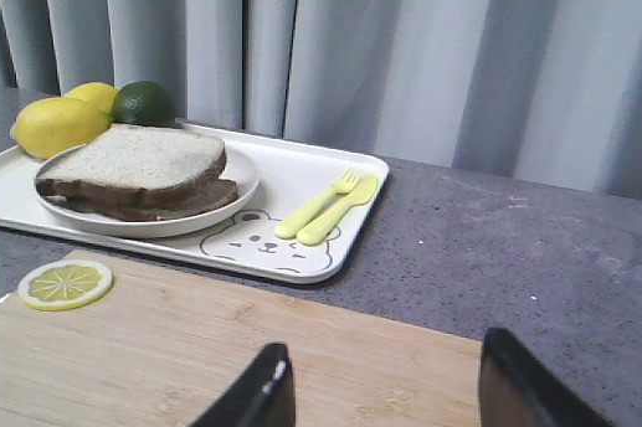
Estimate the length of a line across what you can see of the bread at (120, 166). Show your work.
Real span ~ 15.0 cm
Endpoints: (51, 166), (224, 166)
Span in pixels = 224 - 51 = 173 px
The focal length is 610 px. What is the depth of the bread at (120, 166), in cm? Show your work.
Distance = focal length * real span / span in pixels = 610 * 15.0 / 173 = 52.9 cm
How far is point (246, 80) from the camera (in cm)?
77.2
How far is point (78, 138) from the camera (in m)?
0.631
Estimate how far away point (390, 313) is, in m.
0.472
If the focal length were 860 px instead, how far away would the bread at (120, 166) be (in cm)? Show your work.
Distance = focal length * real span / span in pixels = 860 * 15.0 / 173 = 74.6 cm
